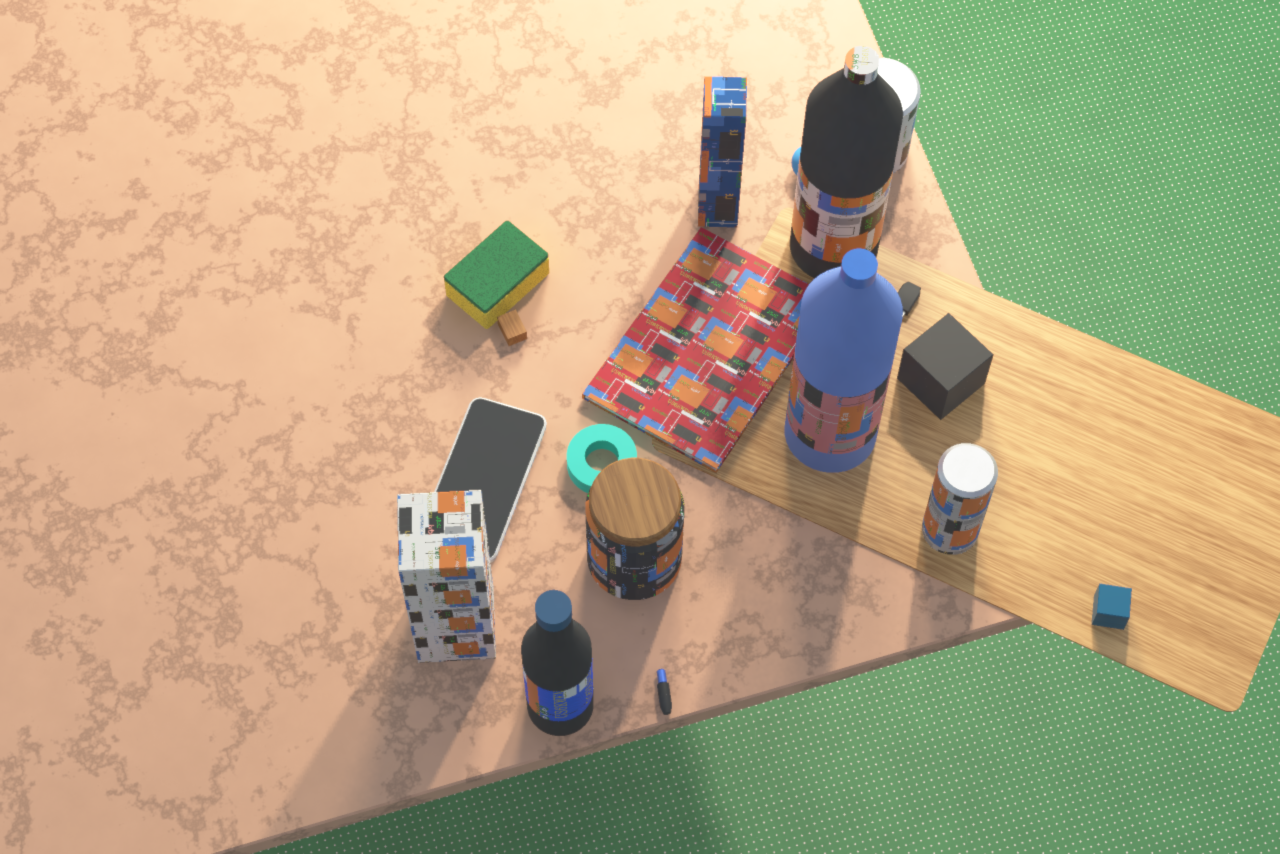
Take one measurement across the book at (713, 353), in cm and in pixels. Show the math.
True size ≈ 14.9 cm
Edges: (644, 307), (770, 391)
Apparent size = sqrt((770 - 644)^2 + (391 - 307)^2) = 151 px
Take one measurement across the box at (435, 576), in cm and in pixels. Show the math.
True size ≈ 7.5 cm
Edges: (400, 578), (491, 574)
Apparent size = sqrt((491 - 400)^2 + (578 - 574)^2) = 91 px
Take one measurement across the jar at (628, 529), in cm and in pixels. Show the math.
True size ≈ 8.5 cm
Edges: (586, 529), (683, 529)
Apparent size = 683 - 586 = 97 px
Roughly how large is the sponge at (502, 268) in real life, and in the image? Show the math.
True size ≈ 9.6 cm
Edges: (460, 307), (533, 241)
Apparent size = sqrt((533 - 460)^2 + (307 - 241)^2) = 98 px
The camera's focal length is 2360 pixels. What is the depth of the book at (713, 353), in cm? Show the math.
Depth = focal length * true size / apparent size = 2360 * 14.9 / 151 = 232.9 cm
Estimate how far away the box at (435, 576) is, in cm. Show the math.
Depth = focal length * true size / apparent size = 2360 * 7.5 / 91 = 194.5 cm
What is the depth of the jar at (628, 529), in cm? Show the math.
Depth = focal length * true size / apparent size = 2360 * 8.5 / 97 = 206.8 cm
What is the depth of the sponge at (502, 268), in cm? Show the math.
Depth = focal length * true size / apparent size = 2360 * 9.6 / 98 = 231.2 cm
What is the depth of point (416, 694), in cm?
211.9
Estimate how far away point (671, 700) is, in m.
2.110
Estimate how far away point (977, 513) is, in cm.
210.0
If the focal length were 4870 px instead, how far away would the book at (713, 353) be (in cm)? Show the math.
Depth = focal length * true size / apparent size = 4870 * 14.9 / 151 = 480.5 cm
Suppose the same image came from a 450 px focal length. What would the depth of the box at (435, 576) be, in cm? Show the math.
Depth = focal length * true size / apparent size = 450 * 7.5 / 91 = 37.1 cm
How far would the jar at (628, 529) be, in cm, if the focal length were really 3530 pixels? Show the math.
Depth = focal length * true size / apparent size = 3530 * 8.5 / 97 = 309.3 cm
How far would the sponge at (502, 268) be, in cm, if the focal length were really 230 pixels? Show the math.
Depth = focal length * true size / apparent size = 230 * 9.6 / 98 = 22.5 cm
